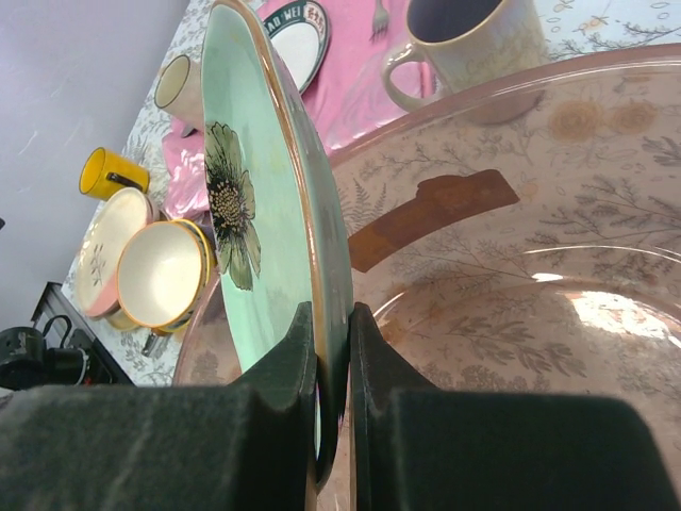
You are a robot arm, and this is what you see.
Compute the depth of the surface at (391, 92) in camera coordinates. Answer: 37.7 centimeters
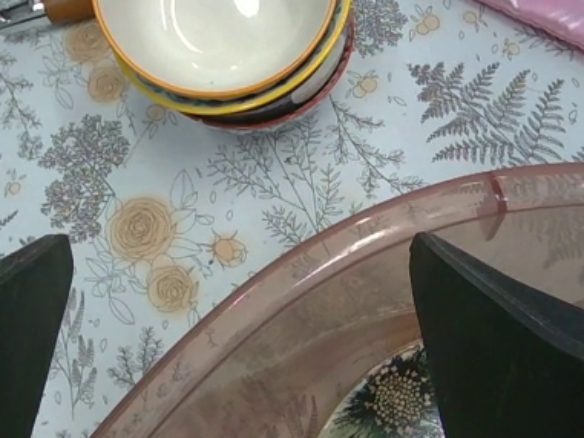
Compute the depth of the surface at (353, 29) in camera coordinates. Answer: 31.6 centimeters
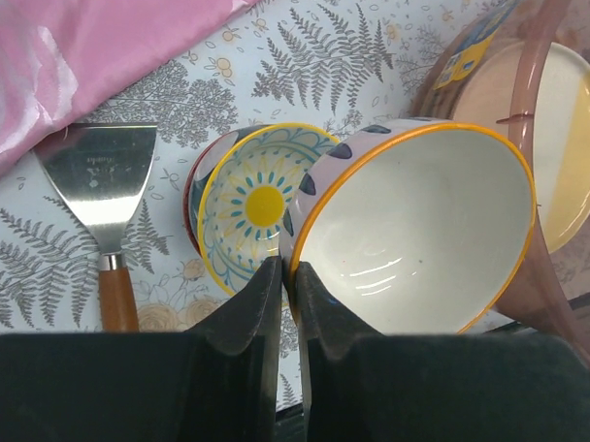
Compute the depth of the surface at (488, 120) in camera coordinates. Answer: 27.9 centimeters
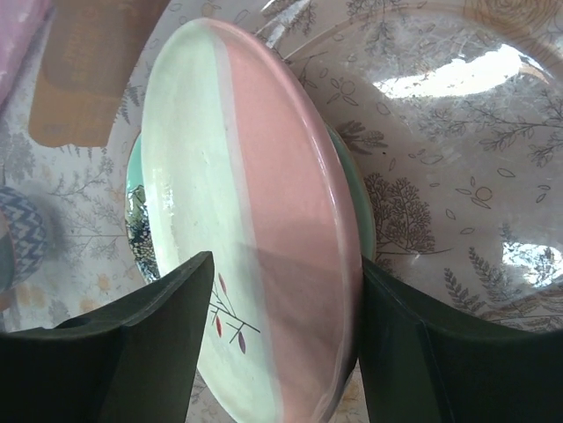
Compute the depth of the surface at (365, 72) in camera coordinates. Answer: 19.5 centimeters
